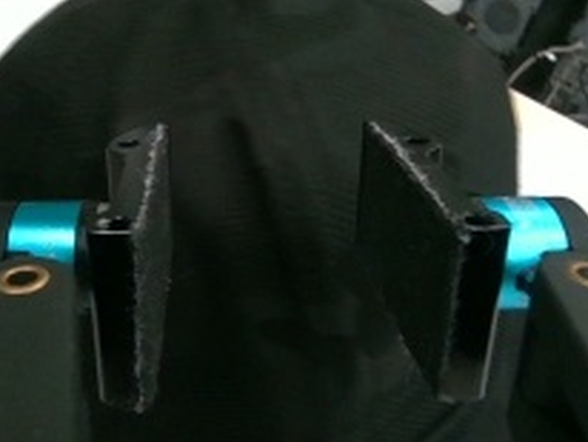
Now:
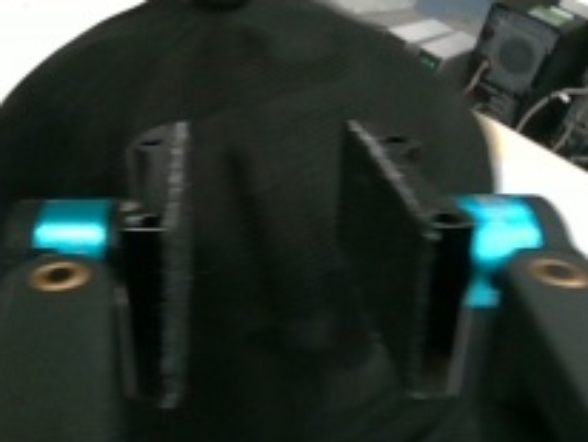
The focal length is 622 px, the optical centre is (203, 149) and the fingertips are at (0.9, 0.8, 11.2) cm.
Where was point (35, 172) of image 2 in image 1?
[17, 159]
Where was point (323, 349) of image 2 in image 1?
[342, 336]
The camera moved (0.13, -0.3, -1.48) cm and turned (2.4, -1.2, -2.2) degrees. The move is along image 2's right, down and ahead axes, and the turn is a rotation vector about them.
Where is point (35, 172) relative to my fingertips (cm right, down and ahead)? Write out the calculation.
In image 1: (17, 159)
Lens distortion: small
With the camera's turn undone = (17, 159) rotated by (-2.4, 1.2, 2.2) degrees = (30, 178)
Disparity in y = 178 - 172 = 6 px, too small to triangulate
Depth: about 15.8 cm
Right of the camera = (x - centre x) * depth / focal length = (35 - 203) * 15.8 / 622 = -4.3 cm
Down from the camera = (y - centre y) * depth / focal length = (172 - 149) * 15.8 / 622 = 0.6 cm
Offset = (right, down, depth) - fingertips = (-4.3, 0.6, 15.8) - (0.9, 0.8, 11.2) = (-5.2, -0.2, 4.6) cm
Between the fingers? no
